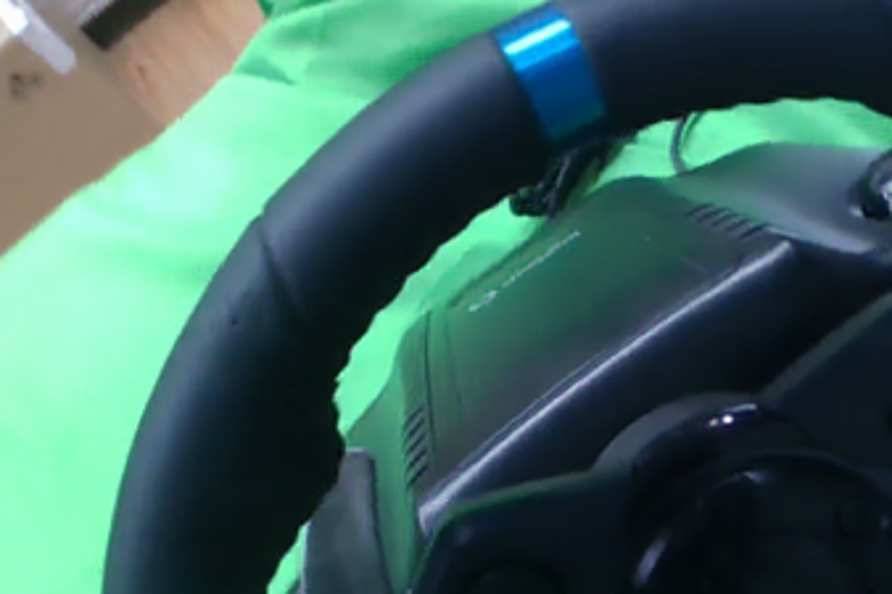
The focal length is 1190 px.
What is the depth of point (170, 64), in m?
1.916
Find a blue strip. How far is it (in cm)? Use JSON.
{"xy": [537, 38], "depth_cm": 21.0}
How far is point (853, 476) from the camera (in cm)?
25.6
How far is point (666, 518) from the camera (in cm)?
25.3
